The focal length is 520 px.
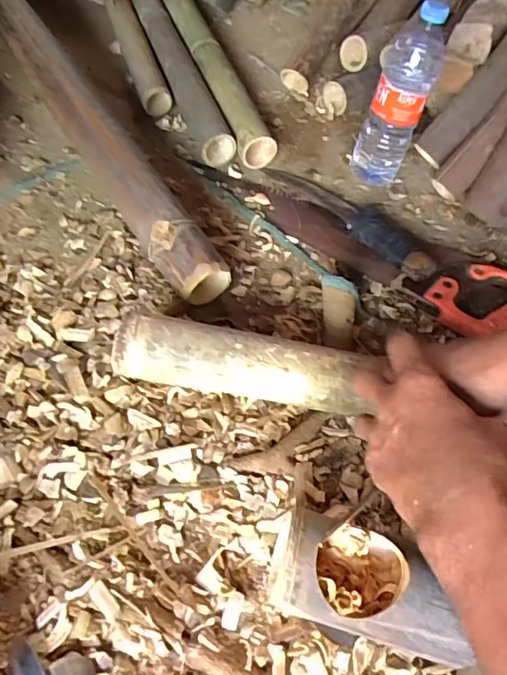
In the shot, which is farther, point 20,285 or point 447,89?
point 447,89

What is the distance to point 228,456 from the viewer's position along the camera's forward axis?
50.3 cm

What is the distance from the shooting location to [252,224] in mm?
687

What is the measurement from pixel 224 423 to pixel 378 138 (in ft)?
1.475

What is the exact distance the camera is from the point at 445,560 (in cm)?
28.2

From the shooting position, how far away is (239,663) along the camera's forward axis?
0.415m

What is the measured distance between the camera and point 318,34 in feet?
2.786

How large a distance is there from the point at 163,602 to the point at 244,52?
2.964 feet

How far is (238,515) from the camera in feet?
1.560

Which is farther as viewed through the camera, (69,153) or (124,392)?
(69,153)

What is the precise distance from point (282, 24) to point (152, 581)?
1.009 m

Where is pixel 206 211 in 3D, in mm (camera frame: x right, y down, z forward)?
(-63, -171, 699)

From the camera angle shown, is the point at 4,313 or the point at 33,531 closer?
the point at 33,531

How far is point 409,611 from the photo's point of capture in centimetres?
38.3

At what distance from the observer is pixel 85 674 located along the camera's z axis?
0.402 meters

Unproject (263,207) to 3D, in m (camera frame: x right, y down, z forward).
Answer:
(0.013, -0.178, 0.709)

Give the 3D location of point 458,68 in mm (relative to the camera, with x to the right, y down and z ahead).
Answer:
(294, -386, 736)

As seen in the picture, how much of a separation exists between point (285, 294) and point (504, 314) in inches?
9.94

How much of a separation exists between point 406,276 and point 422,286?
0.024 metres

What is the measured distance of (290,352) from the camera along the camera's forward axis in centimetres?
50.6

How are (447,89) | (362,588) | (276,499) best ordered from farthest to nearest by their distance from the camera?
(447,89) > (276,499) > (362,588)

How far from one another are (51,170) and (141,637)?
1.950ft

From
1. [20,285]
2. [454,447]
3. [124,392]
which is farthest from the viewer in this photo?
[20,285]
